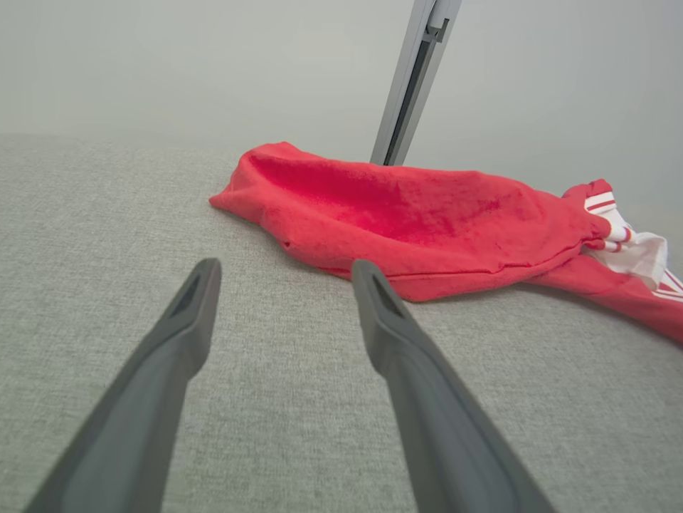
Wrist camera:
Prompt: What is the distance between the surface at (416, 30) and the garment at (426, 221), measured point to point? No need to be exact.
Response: About 49 centimetres

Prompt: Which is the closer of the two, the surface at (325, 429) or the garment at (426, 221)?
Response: The surface at (325, 429)

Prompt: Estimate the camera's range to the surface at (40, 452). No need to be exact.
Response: About 11 centimetres

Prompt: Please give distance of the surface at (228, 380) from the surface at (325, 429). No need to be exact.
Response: About 5 centimetres

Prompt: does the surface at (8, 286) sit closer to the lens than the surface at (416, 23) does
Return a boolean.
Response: True

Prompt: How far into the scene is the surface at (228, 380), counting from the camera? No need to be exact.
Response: About 15 centimetres

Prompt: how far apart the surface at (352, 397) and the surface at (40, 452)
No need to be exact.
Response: About 12 centimetres

